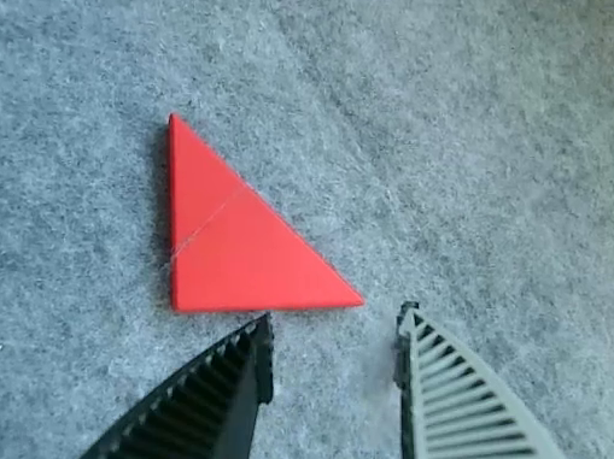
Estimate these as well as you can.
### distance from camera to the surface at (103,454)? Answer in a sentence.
The surface at (103,454) is at a depth of 3.3 in.

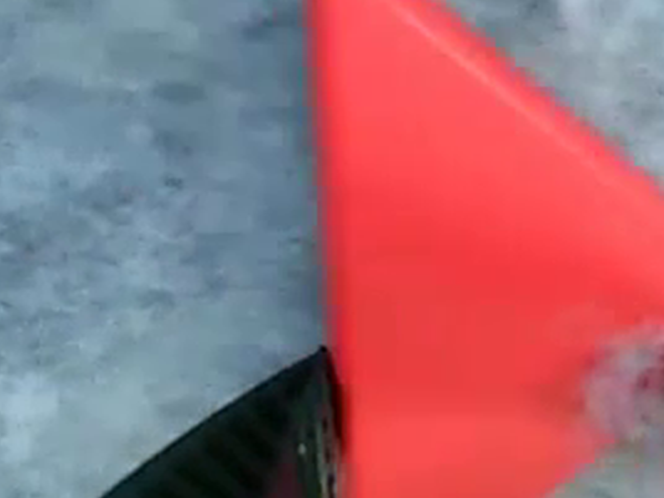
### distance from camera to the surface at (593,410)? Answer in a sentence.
The surface at (593,410) is at a depth of 4.7 in.

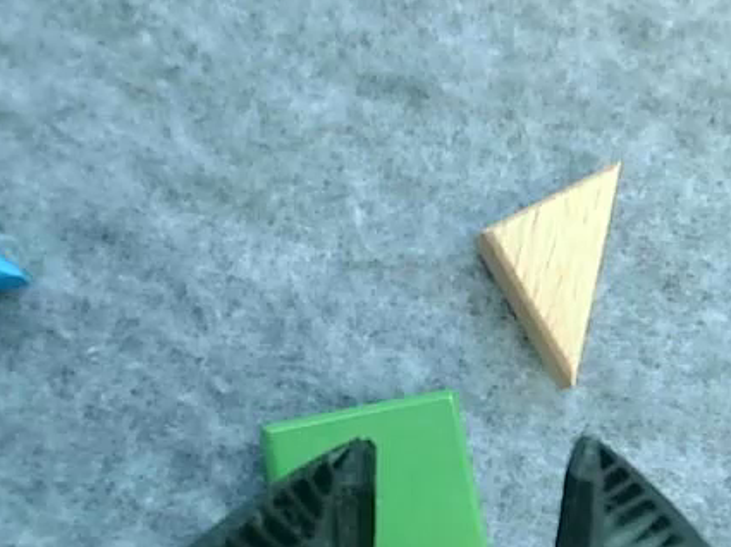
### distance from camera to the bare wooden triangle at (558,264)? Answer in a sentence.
The bare wooden triangle at (558,264) is at a depth of 5.8 in.

